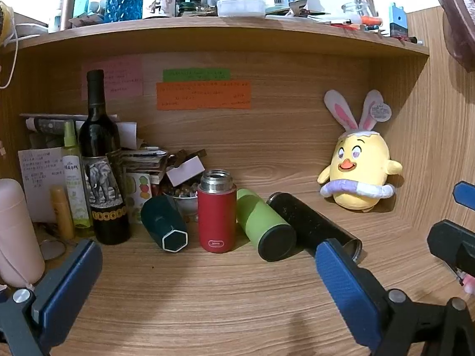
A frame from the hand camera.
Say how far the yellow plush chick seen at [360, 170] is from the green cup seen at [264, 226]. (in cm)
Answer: 26.0 cm
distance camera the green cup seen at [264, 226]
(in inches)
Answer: 14.5 in
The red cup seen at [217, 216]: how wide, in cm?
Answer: 5.8 cm
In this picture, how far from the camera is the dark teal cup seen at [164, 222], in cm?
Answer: 39.8 cm
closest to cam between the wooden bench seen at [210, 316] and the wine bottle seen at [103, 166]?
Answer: The wooden bench
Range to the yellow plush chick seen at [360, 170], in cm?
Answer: 46.1 cm
